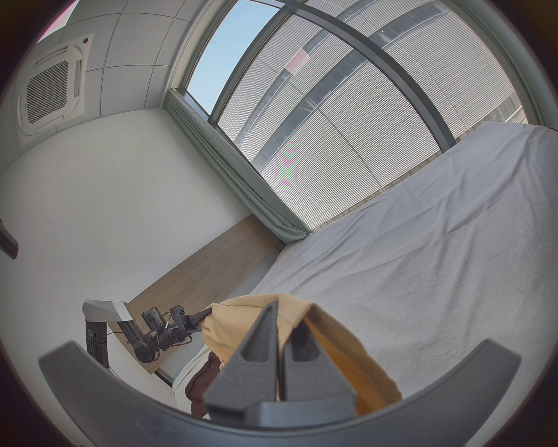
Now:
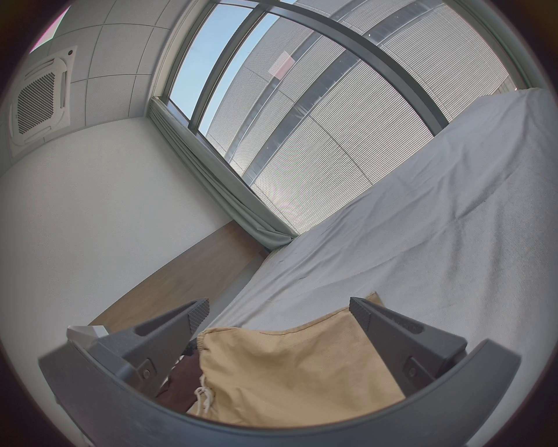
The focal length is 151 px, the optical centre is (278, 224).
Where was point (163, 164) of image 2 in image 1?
[183, 157]
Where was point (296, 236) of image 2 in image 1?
[310, 232]
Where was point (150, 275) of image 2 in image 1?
[176, 265]
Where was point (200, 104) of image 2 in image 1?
[222, 98]
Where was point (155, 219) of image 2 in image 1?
[178, 211]
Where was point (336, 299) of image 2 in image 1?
[360, 284]
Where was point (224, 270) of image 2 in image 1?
[244, 261]
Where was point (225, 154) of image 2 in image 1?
[245, 150]
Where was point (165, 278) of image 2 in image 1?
[192, 267]
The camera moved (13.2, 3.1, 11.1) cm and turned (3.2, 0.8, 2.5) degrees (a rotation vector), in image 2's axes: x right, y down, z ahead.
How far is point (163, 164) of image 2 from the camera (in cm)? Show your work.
Match in image 1: (183, 157)
Lens distortion: too large to triangulate
Depth by eye ≈ 123.9 cm
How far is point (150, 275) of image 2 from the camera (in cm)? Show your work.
Match in image 1: (176, 265)
Lens distortion: too large to triangulate
Depth by eye ≈ 77.6 cm
